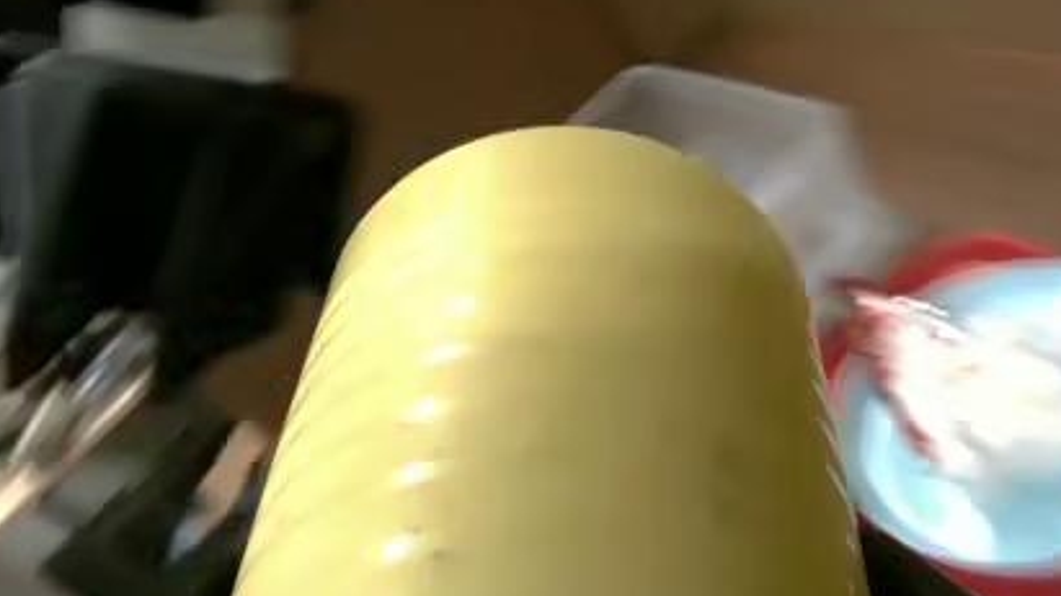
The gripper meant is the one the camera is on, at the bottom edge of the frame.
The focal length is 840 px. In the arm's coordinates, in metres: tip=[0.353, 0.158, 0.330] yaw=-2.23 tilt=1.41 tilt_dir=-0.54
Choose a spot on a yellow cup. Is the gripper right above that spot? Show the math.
Yellow cup: at (553, 558)
Where the gripper would land: (547, 571)
Offset right in the picture ≈ 0.013 m
Offset up in the picture ≈ -0.012 m
Picture right, in the arm's axes = (cos(yaw), sin(yaw)) = (cos(-2.23), sin(-2.23)) = (-0.612, -0.790)
Picture up, in the arm's axes = (-sin(yaw), cos(yaw)) = (0.790, -0.612)
Move = offset right × picture right + offset up × picture up = 0.013 × (-0.612, -0.790) + (-0.012) × (0.790, -0.612) = (-0.017, -0.003) m
Target = tip + move = (0.353, 0.158) + (-0.017, -0.003) = (0.336, 0.155) m
Length of the move = √((-0.017)² + (-0.003)²) = 0.017 m
Lined up (within 0.02 m)? 0.017 < 0.02, so yes
